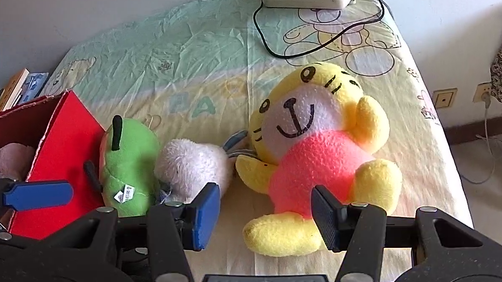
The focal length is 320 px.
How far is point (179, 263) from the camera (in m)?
0.062
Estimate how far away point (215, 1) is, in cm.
64.1
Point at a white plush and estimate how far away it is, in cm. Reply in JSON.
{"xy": [190, 168], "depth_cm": 27.0}
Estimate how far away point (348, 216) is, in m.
0.099
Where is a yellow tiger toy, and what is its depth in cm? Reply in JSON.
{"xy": [308, 151], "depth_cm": 24.9}
